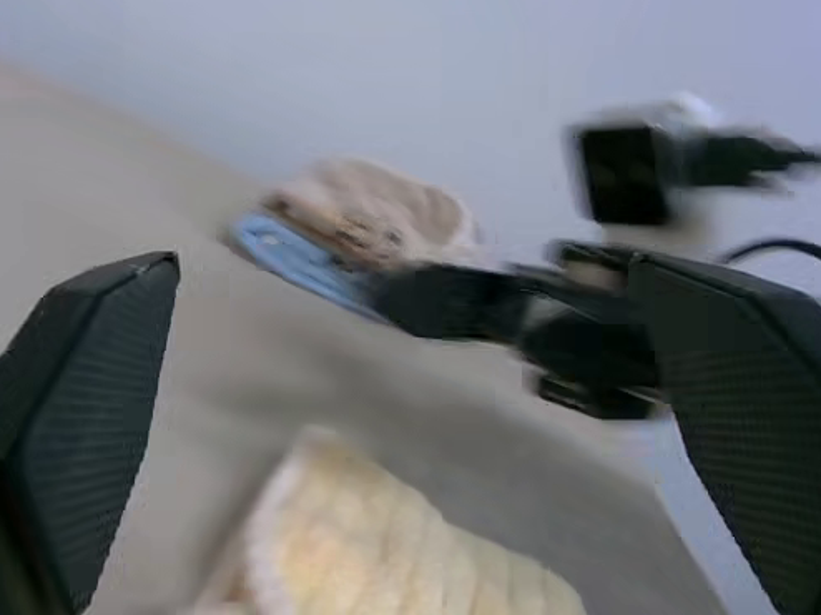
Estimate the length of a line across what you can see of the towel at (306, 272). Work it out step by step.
Actual size ≈ 3.0 cm
Endpoints: (299, 286), (321, 249)
Size in the image = sqrt((321 - 299)^2 + (286 - 249)^2) = 43 px
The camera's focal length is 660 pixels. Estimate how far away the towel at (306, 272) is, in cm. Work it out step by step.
Depth = focal length * actual size / size in the image = 660 * 3.0 / 43 = 46.0 cm
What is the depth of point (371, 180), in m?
0.495
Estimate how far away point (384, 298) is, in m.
0.242
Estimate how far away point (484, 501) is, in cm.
30.7
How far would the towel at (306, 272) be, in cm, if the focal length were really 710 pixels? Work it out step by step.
Depth = focal length * actual size / size in the image = 710 * 3.0 / 43 = 49.5 cm
